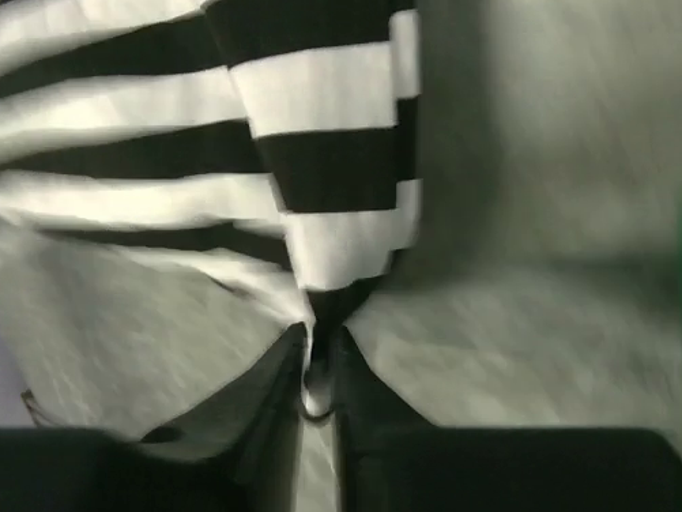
Q1. Estimate how far from the lens point (97,66) is. No need to be exact.
A1. That's 22 centimeters.

Q2. So how far away from us is point (553,323) in this picture? No need to be exact.
A2. Its depth is about 16 centimeters.

Q3. Report the depth value at point (470,105). No need to be exact.
A3. Around 15 centimeters.

Q4. which is deeper point (131,202) or point (573,222)
A4. It would be point (131,202).

Q5. What's the camera depth reading for point (643,311)? No need to be exact.
A5. Maybe 14 centimeters.

Q6. Let me know the depth of point (309,48). No need to be exact.
A6. Roughly 14 centimeters.

Q7. Give the 3D distance separating point (643,311) and point (470,105). No need to be exact.
A7. 7 centimeters or so.

